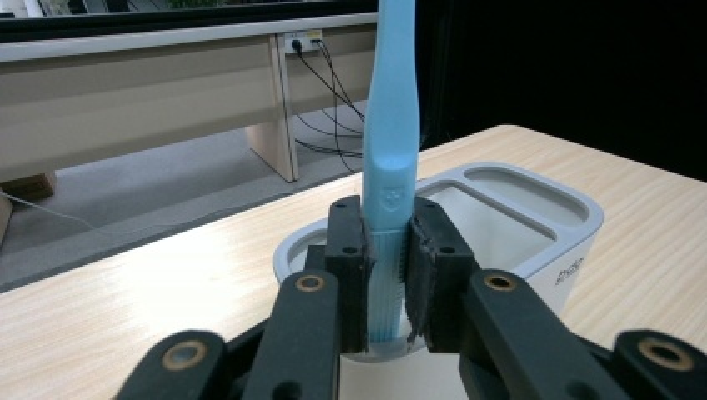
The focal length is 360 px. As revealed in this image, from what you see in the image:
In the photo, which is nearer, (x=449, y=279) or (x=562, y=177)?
(x=449, y=279)

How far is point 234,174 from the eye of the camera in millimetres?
1894

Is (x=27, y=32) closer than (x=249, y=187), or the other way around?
(x=27, y=32)

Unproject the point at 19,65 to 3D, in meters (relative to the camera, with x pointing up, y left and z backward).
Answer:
(0.390, 0.974, -1.051)

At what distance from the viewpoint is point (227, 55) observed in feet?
4.357

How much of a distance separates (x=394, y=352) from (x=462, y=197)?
4.68 inches

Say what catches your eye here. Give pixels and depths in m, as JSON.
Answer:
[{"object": "white holder", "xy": [534, 217], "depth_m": 0.166}, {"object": "light blue toothbrush", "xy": [389, 150], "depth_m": 0.084}]

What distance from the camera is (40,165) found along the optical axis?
1.203 m

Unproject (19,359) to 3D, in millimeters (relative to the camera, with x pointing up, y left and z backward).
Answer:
(-108, 224, -242)

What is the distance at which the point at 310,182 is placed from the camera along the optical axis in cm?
176.9

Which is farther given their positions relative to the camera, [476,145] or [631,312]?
[476,145]

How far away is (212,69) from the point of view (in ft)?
4.342

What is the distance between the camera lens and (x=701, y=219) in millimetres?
344

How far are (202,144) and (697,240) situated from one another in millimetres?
2332

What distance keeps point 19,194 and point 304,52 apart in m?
1.484

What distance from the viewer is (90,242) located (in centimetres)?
143.9

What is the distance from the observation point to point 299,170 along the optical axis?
186.7 cm

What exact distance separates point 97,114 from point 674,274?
4.887 ft
